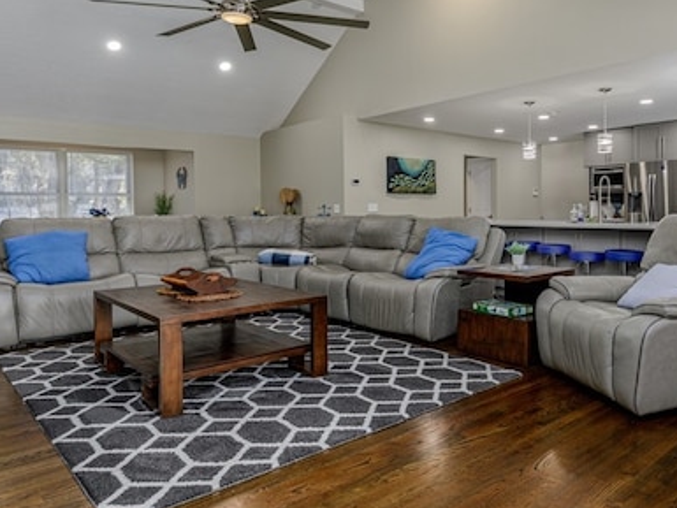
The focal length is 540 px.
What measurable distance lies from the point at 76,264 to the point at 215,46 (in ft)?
10.5

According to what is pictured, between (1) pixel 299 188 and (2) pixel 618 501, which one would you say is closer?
(2) pixel 618 501

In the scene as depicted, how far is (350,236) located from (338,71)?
276cm

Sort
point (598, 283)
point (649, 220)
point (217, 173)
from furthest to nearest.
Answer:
point (217, 173)
point (649, 220)
point (598, 283)

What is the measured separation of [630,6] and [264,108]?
17.9ft

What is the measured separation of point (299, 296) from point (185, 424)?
101cm

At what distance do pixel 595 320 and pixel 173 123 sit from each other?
6.94m

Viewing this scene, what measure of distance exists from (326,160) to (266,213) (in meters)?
1.82

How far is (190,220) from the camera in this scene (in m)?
6.13

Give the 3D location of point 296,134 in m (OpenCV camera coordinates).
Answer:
(-0.60, -1.81, 8.22)

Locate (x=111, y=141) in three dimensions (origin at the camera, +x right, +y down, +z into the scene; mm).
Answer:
(-3079, -1582, 7968)

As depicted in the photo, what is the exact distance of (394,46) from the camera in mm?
6526

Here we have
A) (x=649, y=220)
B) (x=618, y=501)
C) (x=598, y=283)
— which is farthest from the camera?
(x=649, y=220)

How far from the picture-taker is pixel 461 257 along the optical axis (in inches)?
176

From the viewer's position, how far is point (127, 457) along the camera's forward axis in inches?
98.8

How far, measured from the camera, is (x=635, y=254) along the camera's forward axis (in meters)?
4.87

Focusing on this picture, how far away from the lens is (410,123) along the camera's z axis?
7538 mm

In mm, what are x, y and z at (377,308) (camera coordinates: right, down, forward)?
(344, 452, 4571)

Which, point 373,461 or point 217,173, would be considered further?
point 217,173

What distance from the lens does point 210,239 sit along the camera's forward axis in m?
6.19

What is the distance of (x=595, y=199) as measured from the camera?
810 cm

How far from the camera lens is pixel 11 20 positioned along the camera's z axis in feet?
19.0

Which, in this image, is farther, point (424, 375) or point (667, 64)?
point (667, 64)
